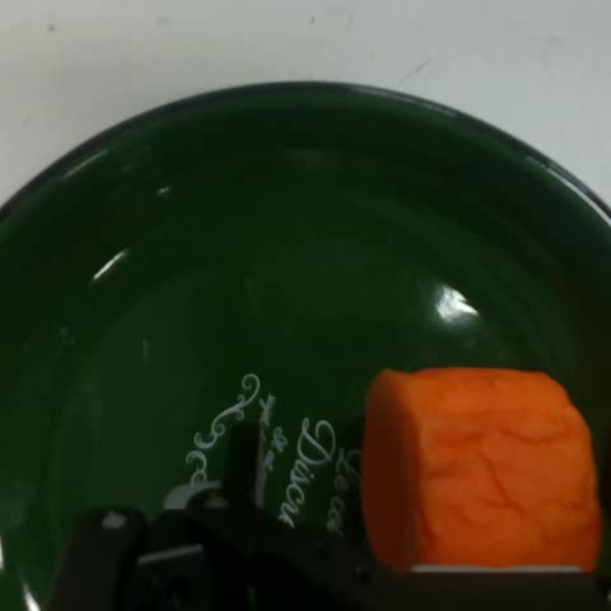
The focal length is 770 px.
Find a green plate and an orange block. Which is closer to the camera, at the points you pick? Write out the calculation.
Green plate: pixel (152, 280), depth ≈ 24.2 cm
Orange block: pixel (483, 463), depth ≈ 17.6 cm
Comparison: 17.6 < 24.2
Answer: orange block
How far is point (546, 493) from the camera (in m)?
0.175
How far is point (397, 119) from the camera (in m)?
0.237
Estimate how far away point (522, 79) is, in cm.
27.0
